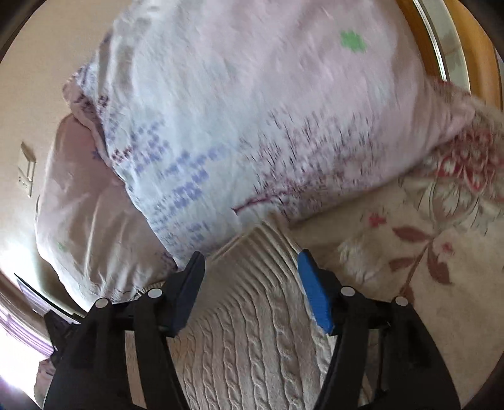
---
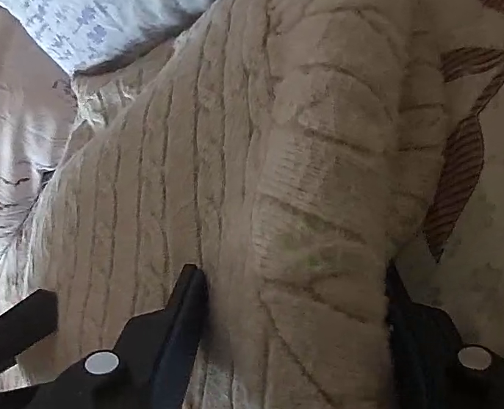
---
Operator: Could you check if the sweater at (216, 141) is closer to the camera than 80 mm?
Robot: no
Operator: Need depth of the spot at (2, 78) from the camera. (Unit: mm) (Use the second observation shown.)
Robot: 314 mm
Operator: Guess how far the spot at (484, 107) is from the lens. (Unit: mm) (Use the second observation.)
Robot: 108 mm
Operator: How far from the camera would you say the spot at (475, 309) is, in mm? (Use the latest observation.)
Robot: 98 mm
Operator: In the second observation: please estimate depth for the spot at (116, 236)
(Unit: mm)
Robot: 156 mm
